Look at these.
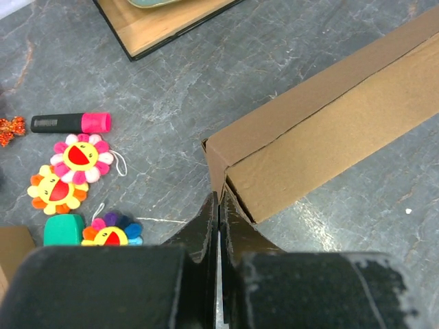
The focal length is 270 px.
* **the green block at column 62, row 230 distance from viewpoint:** 31.9 cm
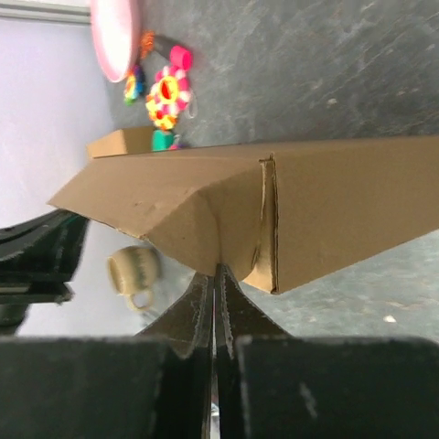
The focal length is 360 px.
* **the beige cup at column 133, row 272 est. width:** 10.3 cm
